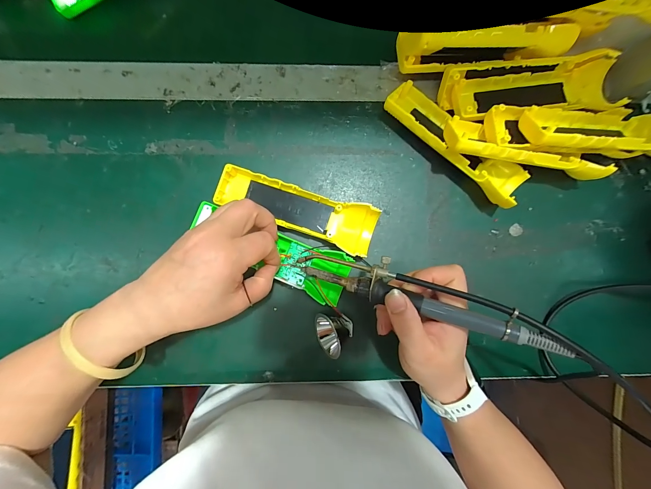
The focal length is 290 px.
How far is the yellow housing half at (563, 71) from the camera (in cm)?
29.4
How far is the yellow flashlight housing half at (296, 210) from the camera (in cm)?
29.5
